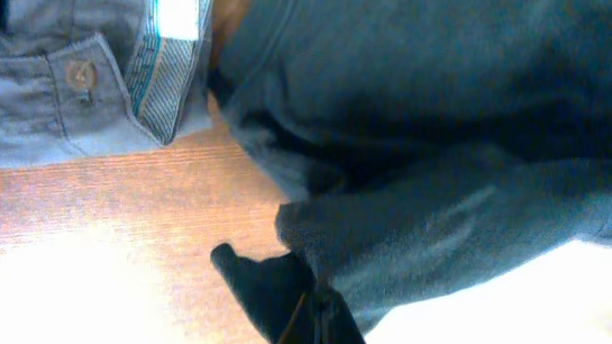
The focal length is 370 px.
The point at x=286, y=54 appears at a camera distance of 238 mm.
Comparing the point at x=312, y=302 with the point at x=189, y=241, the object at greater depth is the point at x=189, y=241.
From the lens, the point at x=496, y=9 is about 249 mm away.
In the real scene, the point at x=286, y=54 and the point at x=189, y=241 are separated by 144 mm, point to point.
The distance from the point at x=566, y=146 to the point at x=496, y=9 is 120 mm.
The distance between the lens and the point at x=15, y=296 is 250 mm.
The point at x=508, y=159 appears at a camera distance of 259 mm.
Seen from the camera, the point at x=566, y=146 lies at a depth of 273 mm.
